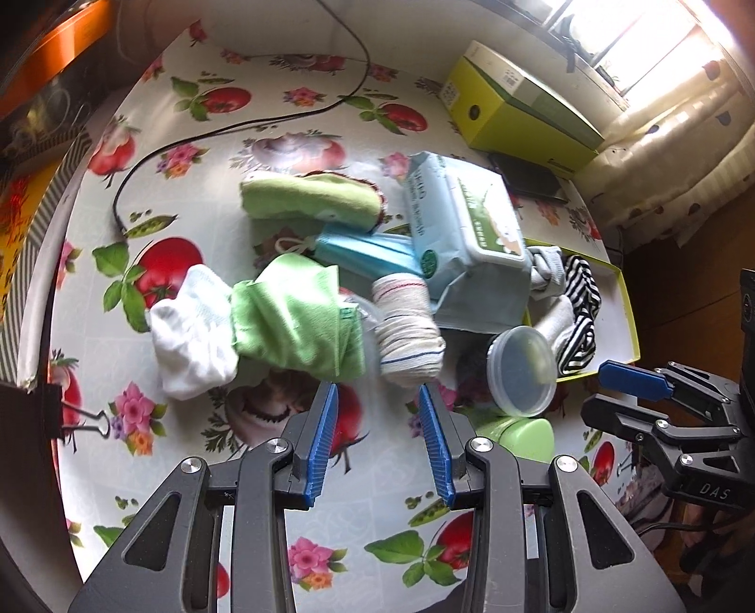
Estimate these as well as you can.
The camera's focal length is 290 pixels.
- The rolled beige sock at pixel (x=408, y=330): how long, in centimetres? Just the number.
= 8.1
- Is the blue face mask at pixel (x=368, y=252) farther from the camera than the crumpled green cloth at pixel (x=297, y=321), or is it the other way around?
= blue face mask
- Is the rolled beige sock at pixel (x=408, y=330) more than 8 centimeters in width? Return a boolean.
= False
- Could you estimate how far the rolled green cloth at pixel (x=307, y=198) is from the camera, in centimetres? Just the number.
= 19.5
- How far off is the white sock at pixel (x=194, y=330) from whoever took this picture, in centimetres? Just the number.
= 15.3
